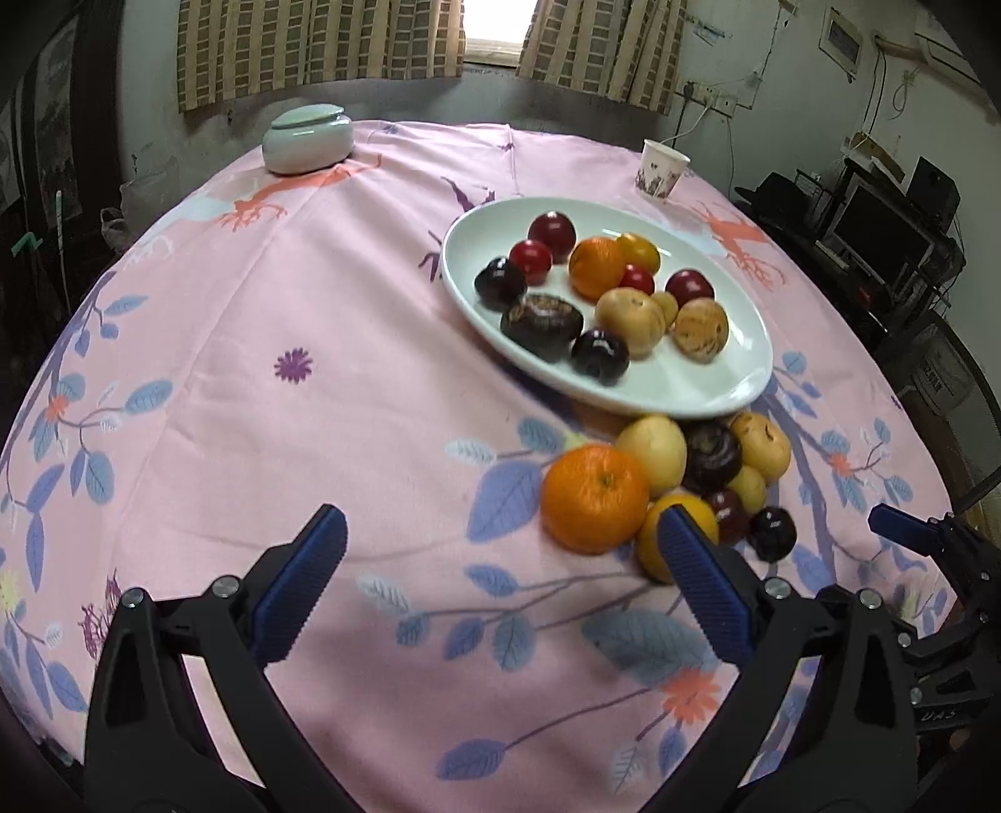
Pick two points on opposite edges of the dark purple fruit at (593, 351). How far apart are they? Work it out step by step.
True size ≈ 3.3 cm
Edge pixels: (574, 343), (627, 367)
Size in the image = sqrt((627 - 574)^2 + (367 - 343)^2) = 58 px
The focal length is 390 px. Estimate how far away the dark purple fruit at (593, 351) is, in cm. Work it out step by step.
Distance from the camera = focal length * true size / size in the image = 390 * 3.3 / 58 = 22.2 cm
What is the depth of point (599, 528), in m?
0.14
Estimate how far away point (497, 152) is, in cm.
50.5
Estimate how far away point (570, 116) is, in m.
0.95
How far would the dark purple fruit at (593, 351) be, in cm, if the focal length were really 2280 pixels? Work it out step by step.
Distance from the camera = focal length * true size / size in the image = 2280 * 3.3 / 58 = 129.7 cm
